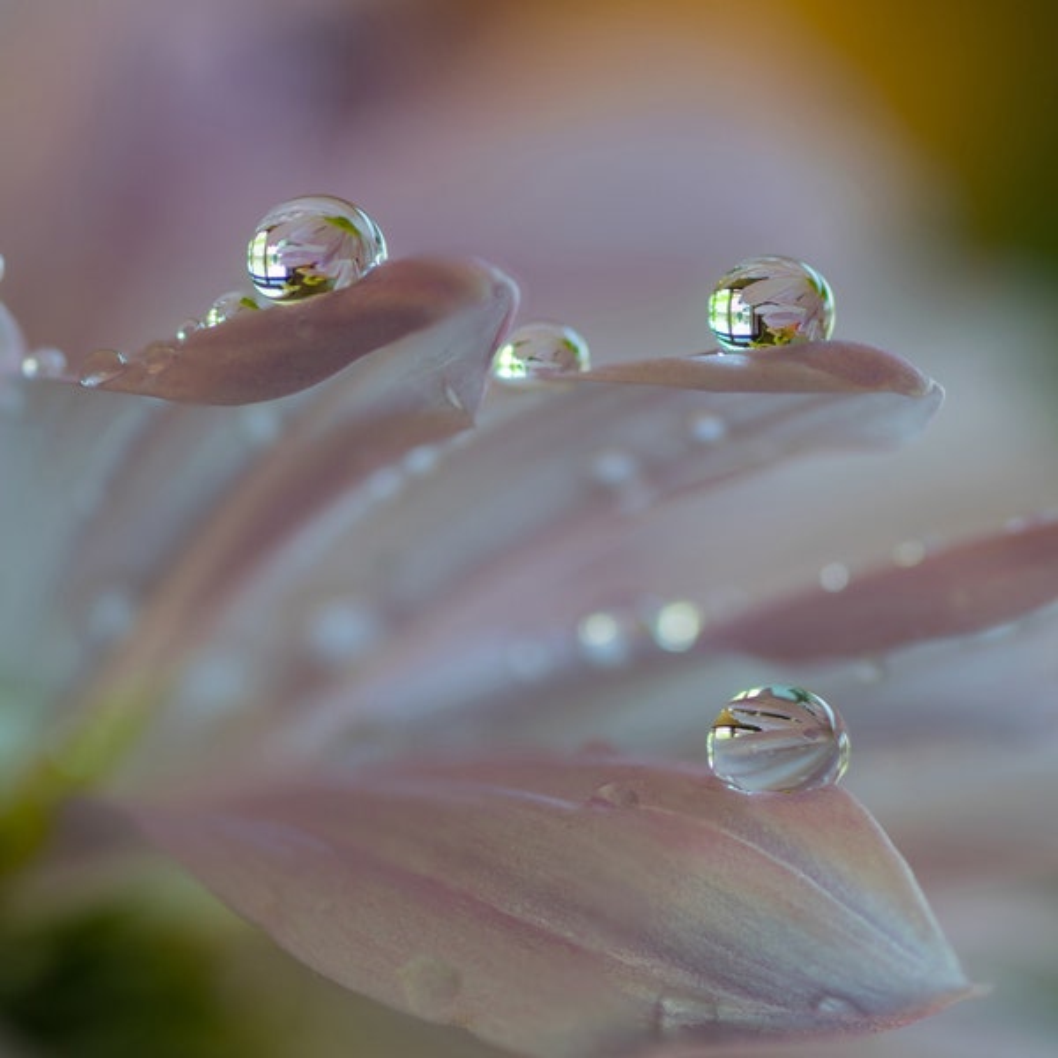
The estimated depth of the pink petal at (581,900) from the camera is 4.9 cm.
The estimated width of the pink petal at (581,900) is 0.5 cm.
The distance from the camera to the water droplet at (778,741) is 5.0 cm.
